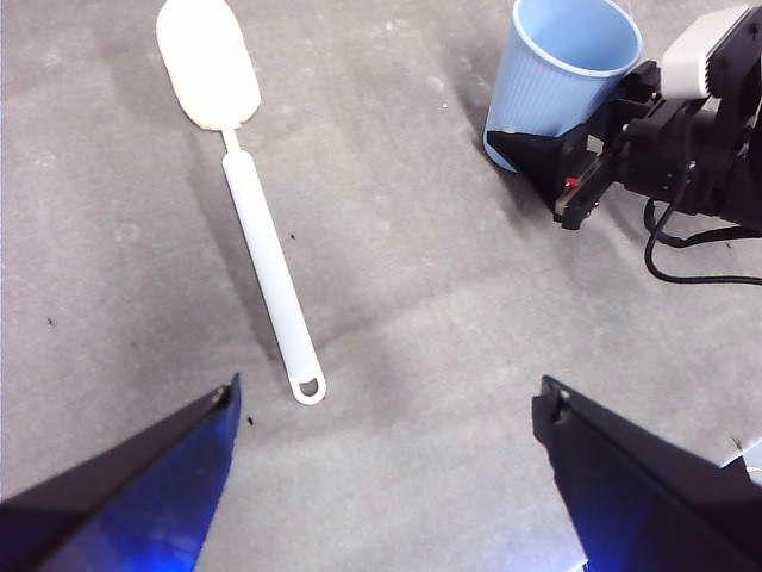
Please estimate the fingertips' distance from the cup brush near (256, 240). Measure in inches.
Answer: 8.7 in.
